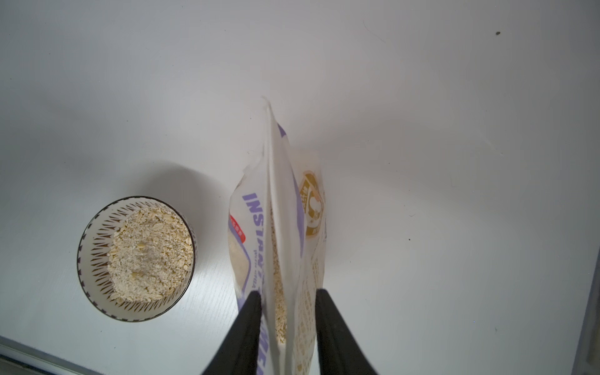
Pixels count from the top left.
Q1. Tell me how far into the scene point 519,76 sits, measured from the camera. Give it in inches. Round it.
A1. About 12 in

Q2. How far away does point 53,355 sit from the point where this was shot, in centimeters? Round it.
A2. About 27 cm

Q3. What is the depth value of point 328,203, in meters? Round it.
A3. About 0.28 m

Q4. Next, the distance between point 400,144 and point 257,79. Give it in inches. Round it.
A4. About 8 in

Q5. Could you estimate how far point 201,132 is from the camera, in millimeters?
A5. About 274 mm

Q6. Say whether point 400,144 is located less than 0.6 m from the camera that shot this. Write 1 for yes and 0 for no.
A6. 1

